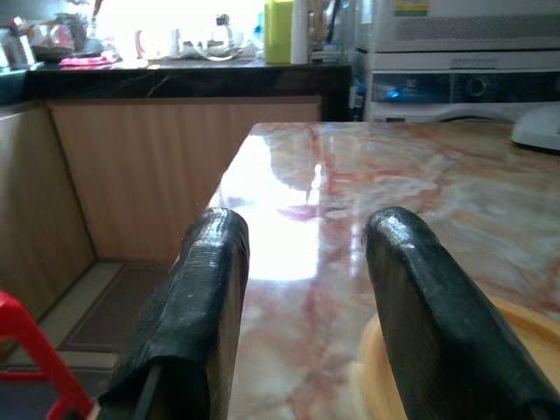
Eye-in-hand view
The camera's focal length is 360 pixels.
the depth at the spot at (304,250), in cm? 37
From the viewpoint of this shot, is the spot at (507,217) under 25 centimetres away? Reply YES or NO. NO
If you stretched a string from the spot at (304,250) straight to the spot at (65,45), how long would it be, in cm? 155
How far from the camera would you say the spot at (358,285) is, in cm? 32
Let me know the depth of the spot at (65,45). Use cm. 141
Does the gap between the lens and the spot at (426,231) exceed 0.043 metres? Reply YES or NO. YES
